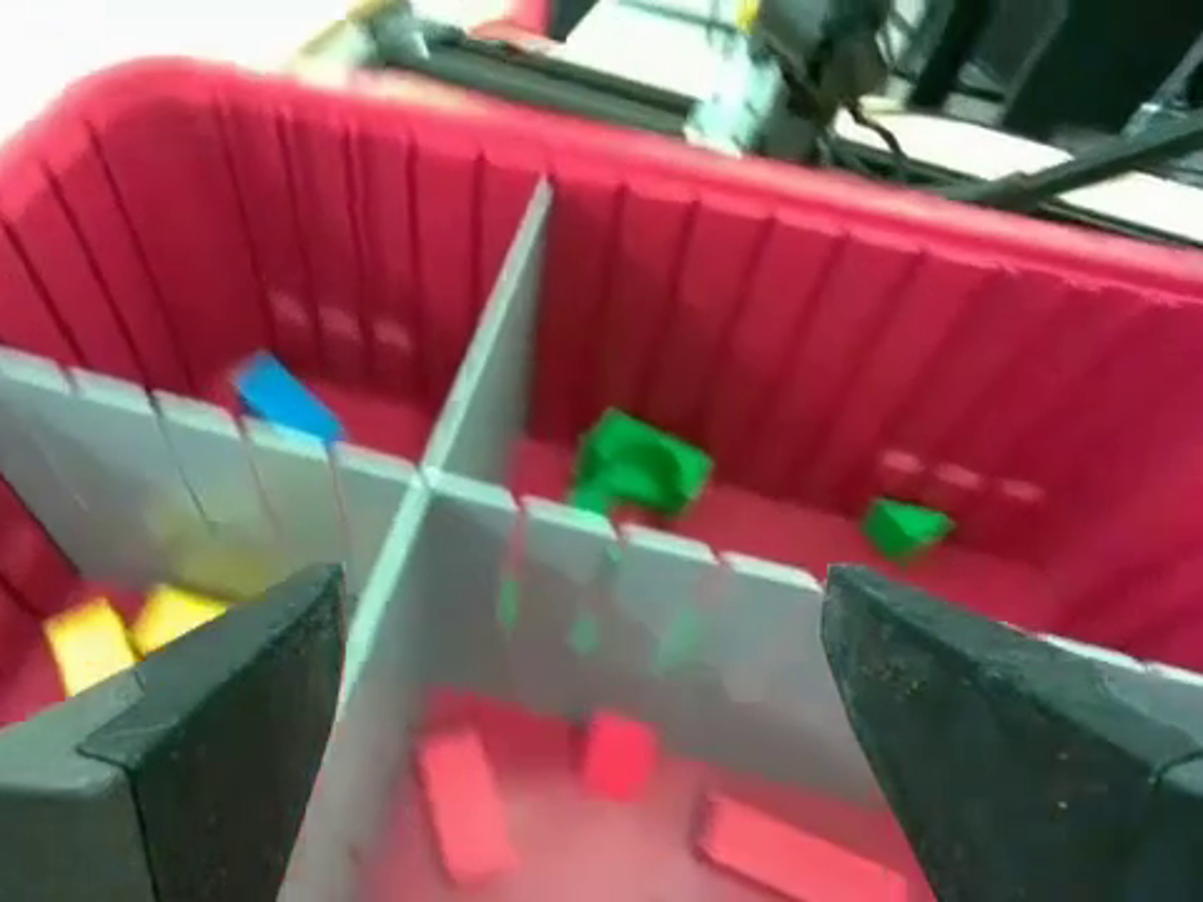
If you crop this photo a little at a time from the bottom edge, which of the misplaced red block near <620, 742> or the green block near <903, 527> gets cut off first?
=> the misplaced red block
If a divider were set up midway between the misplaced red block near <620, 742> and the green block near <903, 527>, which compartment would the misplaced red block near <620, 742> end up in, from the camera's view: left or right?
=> left
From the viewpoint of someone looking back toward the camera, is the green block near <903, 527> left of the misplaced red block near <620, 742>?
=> yes
